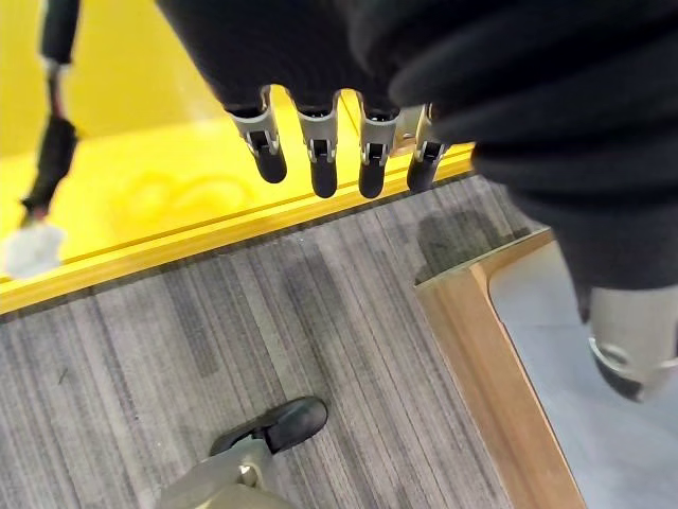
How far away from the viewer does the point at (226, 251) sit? Depth: 56.8 centimeters.
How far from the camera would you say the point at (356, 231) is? Approximately 62.9 centimeters.
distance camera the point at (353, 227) Depth: 63.0 centimeters.
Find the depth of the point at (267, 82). It's 8.1 centimeters away.
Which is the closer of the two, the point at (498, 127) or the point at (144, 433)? It looks like the point at (498, 127) is nearer.
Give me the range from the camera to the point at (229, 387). I'd estimate 52.3 centimeters.
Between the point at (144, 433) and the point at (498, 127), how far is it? Close to 59.4 centimeters.
